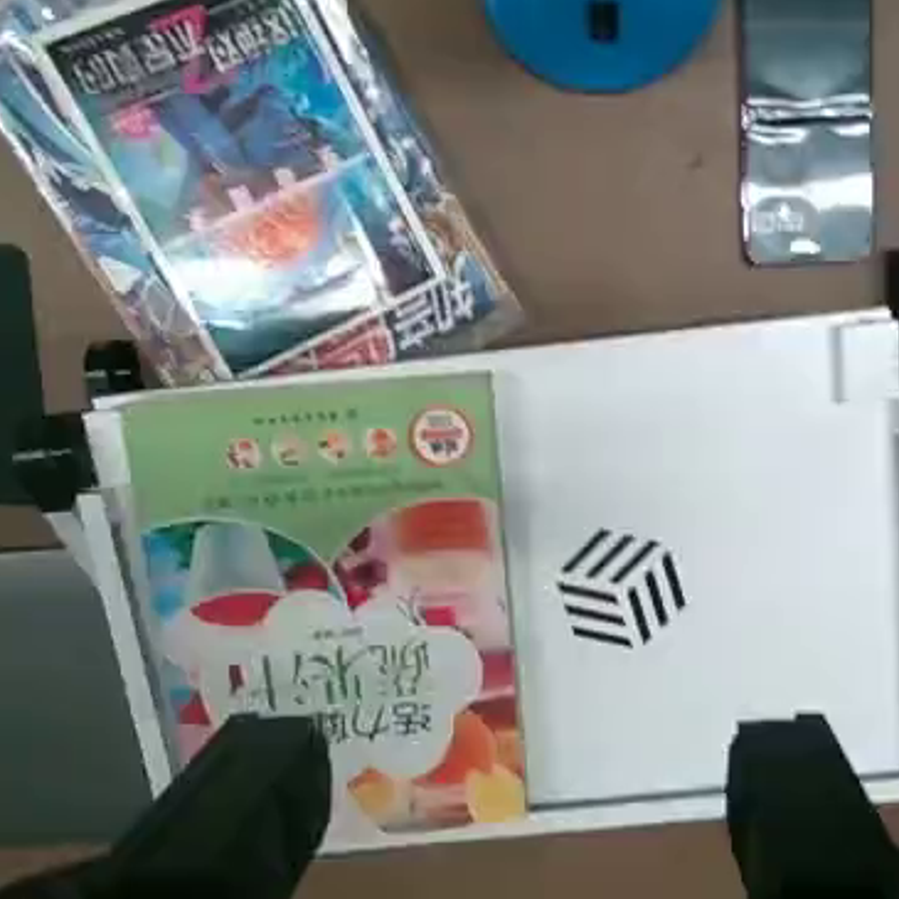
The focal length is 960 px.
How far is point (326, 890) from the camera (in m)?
0.666
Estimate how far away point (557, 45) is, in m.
0.530
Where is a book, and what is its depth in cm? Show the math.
Location: (318, 565)
Edges: (141, 629), (509, 598)
Apparent span = √((509 − 141)² + (629 − 598)²) = 369 px
True span ≈ 19.0 cm
Depth = focal length × true span ÷ apparent span = 960 × 19.0 ÷ 369 = 49.4 cm
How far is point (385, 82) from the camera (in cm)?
53.9
